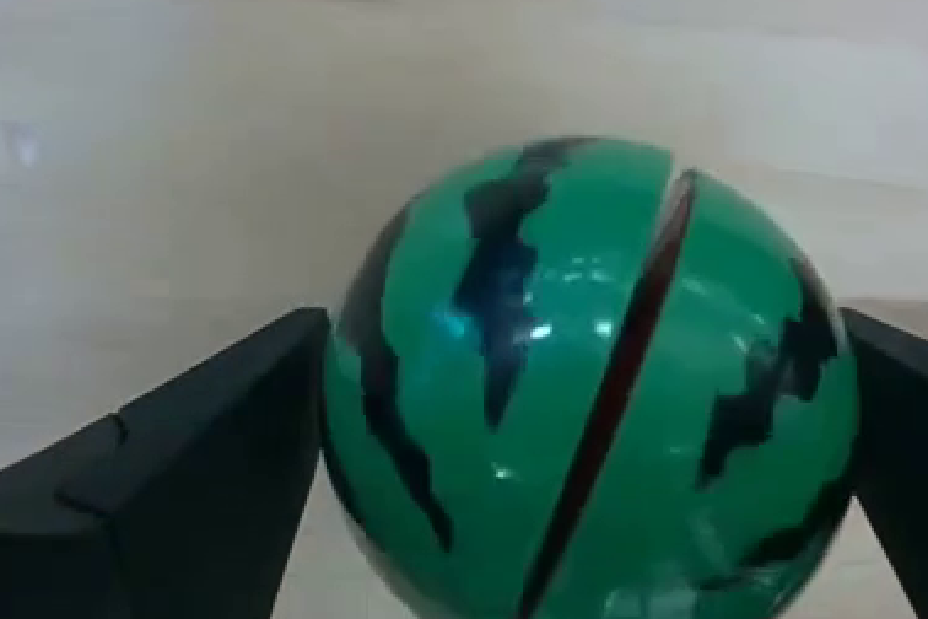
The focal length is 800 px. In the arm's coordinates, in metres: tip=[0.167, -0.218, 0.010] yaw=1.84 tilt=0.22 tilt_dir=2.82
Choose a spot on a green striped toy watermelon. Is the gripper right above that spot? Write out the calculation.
Green striped toy watermelon: at (583, 391)
Where the gripper would land: (597, 340)
Offset right in the picture: about -0.009 m
Offset up in the picture: about 0.008 m, after correcting for the viewing angle (in raw pixels, the point is below the landing spot)
Picture right, in the arm's axes = (cos(yaw), sin(yaw)) = (cos(1.84), sin(1.84)) = (-0.266, 0.964)
Picture up, in the arm's axes = (-sin(yaw), cos(yaw)) = (-0.964, -0.266)
Move = offset right * picture right + offset up * picture up = -0.009 * (-0.266, 0.964) + 0.008 * (-0.964, -0.266) = (-0.005, -0.011) m
New position = tip + move = (0.167, -0.218) + (-0.005, -0.011) = (0.162, -0.229) m
Distance to move = sqrt((-0.005)^2 + (-0.011)^2) = 0.012 m
Lined up (within 0.02 m)? 0.012 < 0.02, so yes
